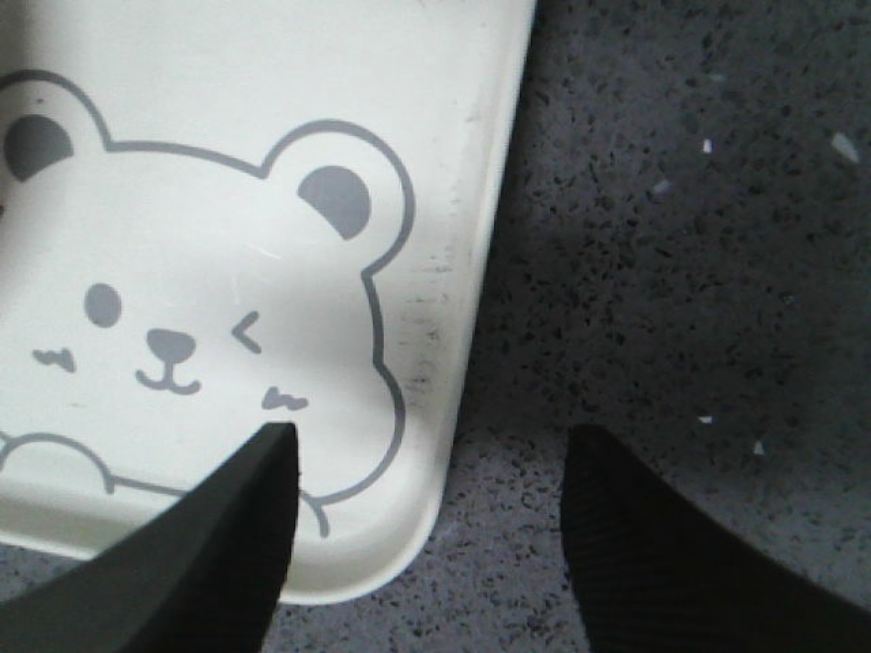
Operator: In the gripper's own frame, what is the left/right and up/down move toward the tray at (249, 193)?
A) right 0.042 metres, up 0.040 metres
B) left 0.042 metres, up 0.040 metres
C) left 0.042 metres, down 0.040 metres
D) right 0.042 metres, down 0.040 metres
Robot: B)
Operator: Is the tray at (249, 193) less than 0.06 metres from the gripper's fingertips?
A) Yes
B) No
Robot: B)
